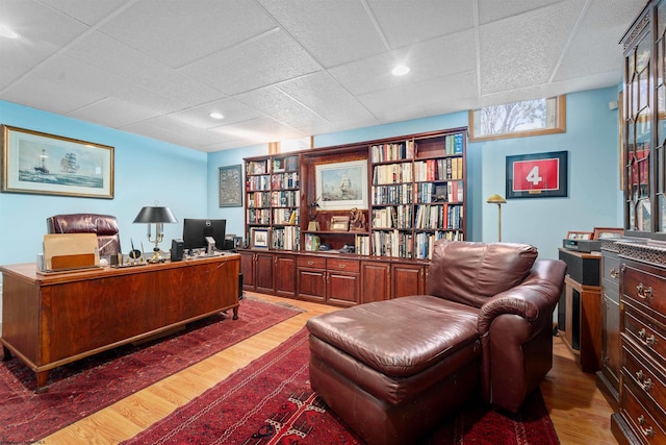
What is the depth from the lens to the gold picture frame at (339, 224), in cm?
416.0
